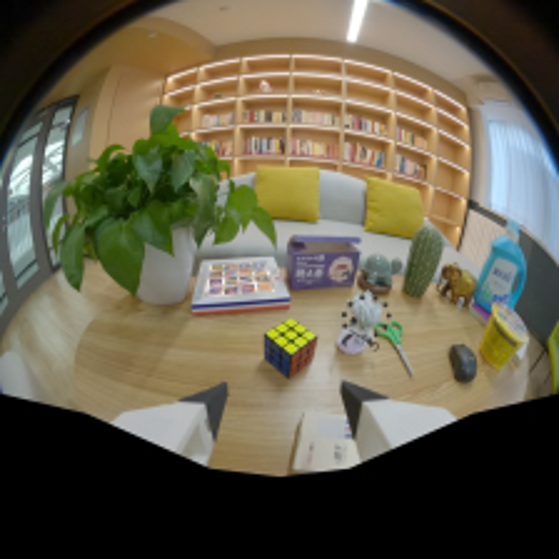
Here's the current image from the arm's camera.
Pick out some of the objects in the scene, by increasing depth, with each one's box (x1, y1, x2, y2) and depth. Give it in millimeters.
- white book: [292, 412, 359, 474], 178 mm
- green potted plant: [45, 105, 277, 304], 243 mm
- rubik's cube: [265, 319, 317, 377], 272 mm
- green scissors: [374, 322, 414, 377], 359 mm
- green cactus: [404, 225, 444, 297], 410 mm
- brown elephant figurine: [437, 262, 477, 307], 426 mm
- white book: [190, 257, 289, 317], 452 mm
- purple box: [287, 235, 362, 289], 455 mm

